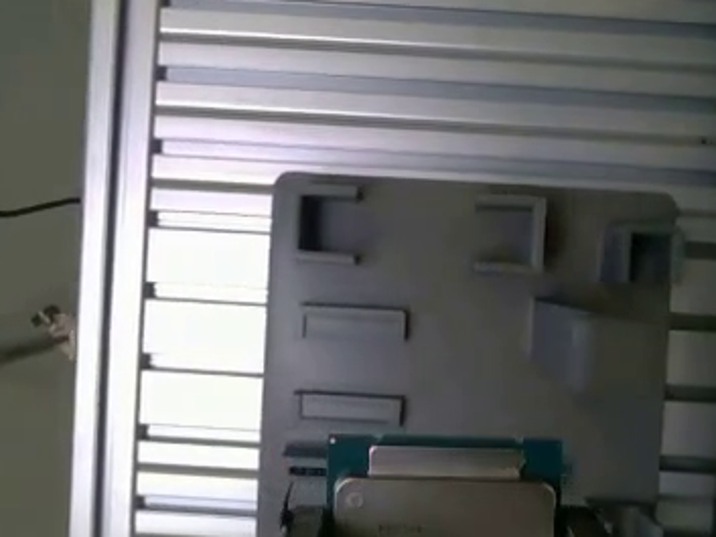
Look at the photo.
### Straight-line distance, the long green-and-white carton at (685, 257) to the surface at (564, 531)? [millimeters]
I can't answer that: there isn't a long green-and-white carton in the photo.

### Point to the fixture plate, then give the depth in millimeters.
(469, 313), 431 mm

